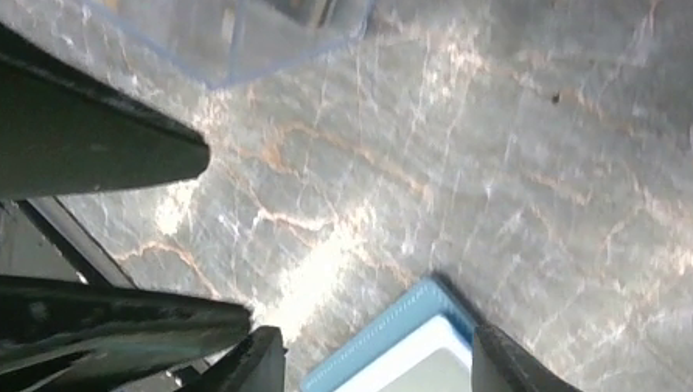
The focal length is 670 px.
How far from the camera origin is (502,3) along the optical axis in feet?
0.624

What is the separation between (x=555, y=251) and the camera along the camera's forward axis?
206 mm

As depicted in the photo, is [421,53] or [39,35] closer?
[421,53]

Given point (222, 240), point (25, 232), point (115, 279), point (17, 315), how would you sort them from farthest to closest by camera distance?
1. point (25, 232)
2. point (115, 279)
3. point (222, 240)
4. point (17, 315)

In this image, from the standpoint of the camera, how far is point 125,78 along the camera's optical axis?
303 millimetres

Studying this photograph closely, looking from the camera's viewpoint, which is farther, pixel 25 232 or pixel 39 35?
pixel 25 232

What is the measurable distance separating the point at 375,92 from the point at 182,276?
0.156m

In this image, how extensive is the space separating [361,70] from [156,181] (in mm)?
95

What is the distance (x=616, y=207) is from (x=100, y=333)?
0.144 metres

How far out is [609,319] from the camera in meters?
0.202

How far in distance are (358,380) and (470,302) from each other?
0.061 m

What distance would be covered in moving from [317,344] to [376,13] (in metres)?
0.143

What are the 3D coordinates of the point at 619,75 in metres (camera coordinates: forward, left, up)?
(0.177, -0.073, 0.032)

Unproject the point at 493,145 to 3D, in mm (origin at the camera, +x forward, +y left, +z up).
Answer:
(207, -46, 15)

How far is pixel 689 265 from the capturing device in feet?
0.598

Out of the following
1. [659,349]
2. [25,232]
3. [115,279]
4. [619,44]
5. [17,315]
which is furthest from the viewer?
[25,232]

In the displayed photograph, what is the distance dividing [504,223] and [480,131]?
3.0cm

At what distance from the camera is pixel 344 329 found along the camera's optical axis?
0.276m

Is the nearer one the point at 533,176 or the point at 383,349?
the point at 533,176

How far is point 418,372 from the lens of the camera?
241mm

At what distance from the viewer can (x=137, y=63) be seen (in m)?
0.293

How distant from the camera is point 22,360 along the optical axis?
9.7 centimetres

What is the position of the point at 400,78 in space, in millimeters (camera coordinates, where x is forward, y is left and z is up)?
(219, -18, 37)
